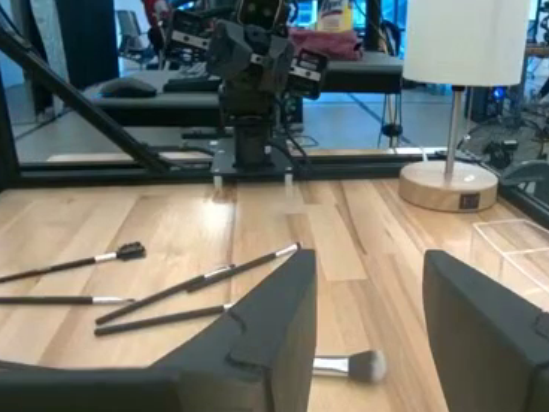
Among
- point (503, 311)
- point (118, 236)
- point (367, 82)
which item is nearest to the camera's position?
point (503, 311)

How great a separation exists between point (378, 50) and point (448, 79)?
0.854 meters

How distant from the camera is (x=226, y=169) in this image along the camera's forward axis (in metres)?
0.750

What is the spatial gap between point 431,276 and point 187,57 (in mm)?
494

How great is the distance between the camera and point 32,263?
0.532 metres

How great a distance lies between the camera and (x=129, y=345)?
401mm

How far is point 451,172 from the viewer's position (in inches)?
26.38

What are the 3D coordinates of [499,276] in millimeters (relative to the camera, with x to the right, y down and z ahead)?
(231, 73, 475)

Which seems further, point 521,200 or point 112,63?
point 112,63

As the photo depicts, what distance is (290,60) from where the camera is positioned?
54.7 cm

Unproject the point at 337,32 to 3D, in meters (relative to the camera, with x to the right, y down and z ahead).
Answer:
(0.167, -0.454, 1.233)

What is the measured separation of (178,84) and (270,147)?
0.490 metres

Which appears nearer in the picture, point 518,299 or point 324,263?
point 518,299

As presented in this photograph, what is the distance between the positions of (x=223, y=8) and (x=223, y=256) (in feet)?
0.971

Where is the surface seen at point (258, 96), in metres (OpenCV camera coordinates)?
(-0.021, -0.159, 0.701)

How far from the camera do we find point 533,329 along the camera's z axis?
0.216 ft

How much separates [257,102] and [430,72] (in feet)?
0.826

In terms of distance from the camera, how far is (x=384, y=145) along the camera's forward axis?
1.542 metres

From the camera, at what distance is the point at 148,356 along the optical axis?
0.388 metres

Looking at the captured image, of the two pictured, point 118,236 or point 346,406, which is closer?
point 346,406

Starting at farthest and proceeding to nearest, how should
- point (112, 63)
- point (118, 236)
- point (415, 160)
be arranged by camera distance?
1. point (112, 63)
2. point (415, 160)
3. point (118, 236)

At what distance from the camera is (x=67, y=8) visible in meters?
4.859

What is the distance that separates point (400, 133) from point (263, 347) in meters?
1.426
